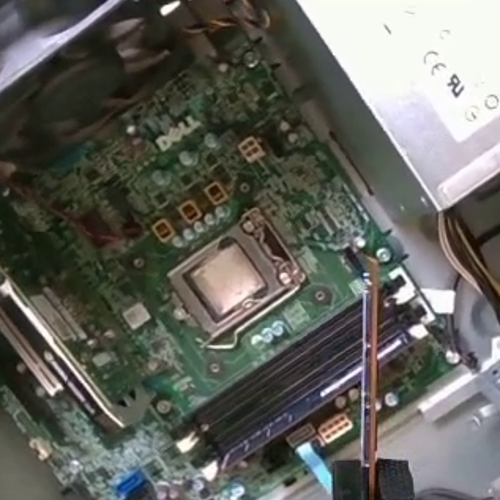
From which side should air be blown at the motherboard seen at (150, 292) to move it toward the photo's middle, right or left?
left
If this image were split down the middle into two tiles, which tile would hold the part of the motherboard seen at (150, 292), right or left?
left
